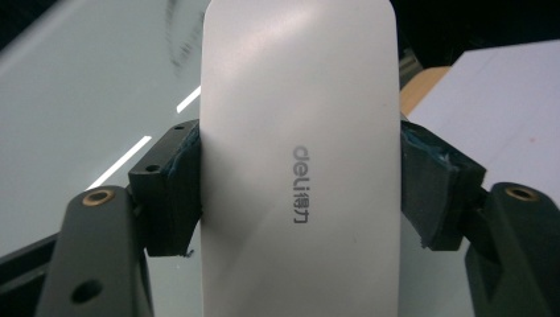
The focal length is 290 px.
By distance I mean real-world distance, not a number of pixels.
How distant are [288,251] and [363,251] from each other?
24mm

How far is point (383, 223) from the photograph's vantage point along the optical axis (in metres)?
0.09

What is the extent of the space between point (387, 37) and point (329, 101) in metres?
0.03

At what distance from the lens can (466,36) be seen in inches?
44.36

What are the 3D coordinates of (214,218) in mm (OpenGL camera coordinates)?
(-21, -19, -92)

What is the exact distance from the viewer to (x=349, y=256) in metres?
0.09

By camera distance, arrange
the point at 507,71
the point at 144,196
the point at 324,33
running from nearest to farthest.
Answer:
the point at 144,196
the point at 324,33
the point at 507,71

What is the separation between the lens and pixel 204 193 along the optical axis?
0.306ft

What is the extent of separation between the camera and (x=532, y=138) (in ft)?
0.86

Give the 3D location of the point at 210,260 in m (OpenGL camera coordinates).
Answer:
(-0.022, -0.033, -0.092)

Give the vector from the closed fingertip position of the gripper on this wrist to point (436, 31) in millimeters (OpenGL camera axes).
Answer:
(644, 526, -1073)

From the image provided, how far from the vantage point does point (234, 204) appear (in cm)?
9.2

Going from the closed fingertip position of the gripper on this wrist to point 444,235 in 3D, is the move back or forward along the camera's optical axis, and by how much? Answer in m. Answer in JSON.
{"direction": "back", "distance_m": 0.037}

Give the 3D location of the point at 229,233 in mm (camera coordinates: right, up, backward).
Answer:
(-16, -24, -92)

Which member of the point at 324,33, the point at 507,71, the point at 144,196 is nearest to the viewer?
the point at 144,196

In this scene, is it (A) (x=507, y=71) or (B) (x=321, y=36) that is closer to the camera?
(B) (x=321, y=36)

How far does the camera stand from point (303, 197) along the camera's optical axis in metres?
0.09

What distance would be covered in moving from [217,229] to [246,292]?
22 millimetres

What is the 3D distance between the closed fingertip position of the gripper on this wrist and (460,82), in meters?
0.37

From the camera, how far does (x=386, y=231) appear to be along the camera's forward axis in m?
0.09

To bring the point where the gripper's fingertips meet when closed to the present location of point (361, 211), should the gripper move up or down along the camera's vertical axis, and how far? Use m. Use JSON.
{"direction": "down", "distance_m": 0.021}

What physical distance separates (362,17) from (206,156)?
0.217 feet

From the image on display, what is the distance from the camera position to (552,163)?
235 millimetres

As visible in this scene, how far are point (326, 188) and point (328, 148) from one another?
12 mm

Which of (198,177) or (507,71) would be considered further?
(507,71)

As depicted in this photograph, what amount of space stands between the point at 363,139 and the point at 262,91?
3.5 cm

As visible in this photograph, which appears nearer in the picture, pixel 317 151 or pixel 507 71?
pixel 317 151
